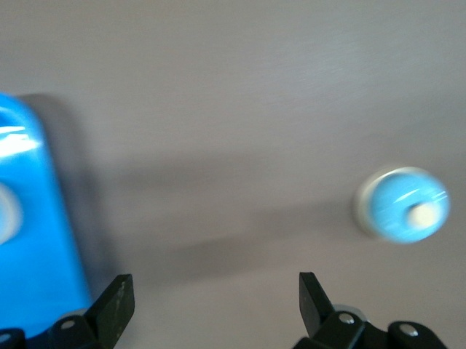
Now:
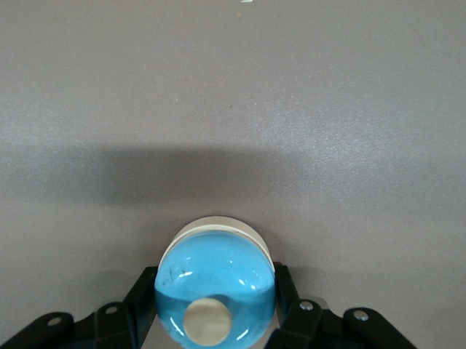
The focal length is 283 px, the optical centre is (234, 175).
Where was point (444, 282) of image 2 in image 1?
out of view
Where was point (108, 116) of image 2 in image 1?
out of view
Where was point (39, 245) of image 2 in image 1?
[300, 19]
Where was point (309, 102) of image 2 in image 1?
out of view
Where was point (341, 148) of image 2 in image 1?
out of view
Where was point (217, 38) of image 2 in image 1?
out of view
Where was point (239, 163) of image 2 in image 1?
out of view
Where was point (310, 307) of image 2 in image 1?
on the gripper
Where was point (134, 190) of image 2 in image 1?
out of view
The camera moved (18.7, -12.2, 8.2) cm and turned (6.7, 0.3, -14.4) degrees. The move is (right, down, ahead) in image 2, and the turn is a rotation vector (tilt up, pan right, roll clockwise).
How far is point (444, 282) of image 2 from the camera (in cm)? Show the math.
In image 1: out of view, so can't triangulate
Estimated depth ~ 14.9 cm
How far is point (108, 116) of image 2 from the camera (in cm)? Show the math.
In image 1: out of view, so can't triangulate
Estimated depth ~ 15.1 cm
